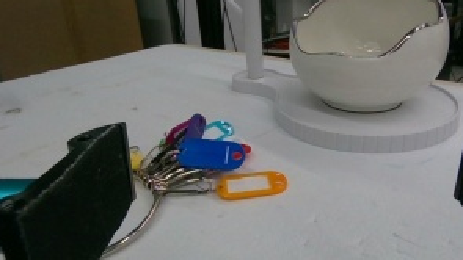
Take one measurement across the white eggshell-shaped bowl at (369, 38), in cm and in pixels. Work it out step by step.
Physical span ≈ 12.3 cm
Opposite edges: (291, 45), (448, 45)
Span in pixels = 448 - 291 = 157 px
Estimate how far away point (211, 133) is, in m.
0.296
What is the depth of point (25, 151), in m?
0.302
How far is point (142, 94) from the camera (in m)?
0.424
